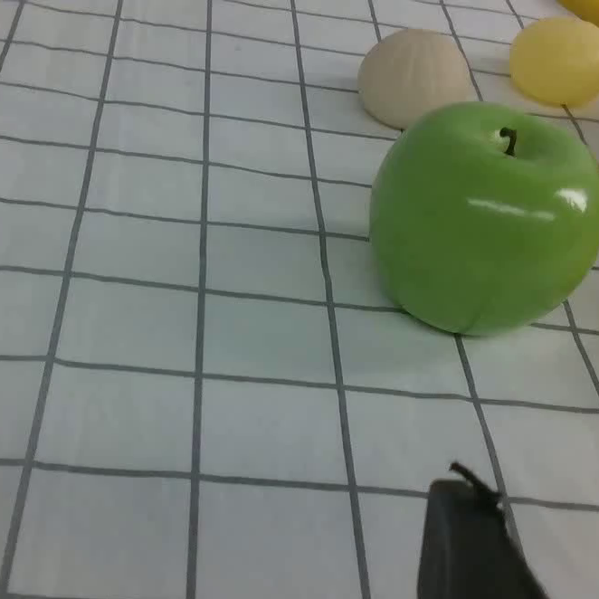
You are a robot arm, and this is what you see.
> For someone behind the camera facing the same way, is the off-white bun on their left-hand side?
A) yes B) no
B
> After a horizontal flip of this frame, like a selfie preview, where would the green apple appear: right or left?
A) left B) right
A
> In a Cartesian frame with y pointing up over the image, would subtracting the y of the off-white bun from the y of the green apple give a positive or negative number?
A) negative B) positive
A
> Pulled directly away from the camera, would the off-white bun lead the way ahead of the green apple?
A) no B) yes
B
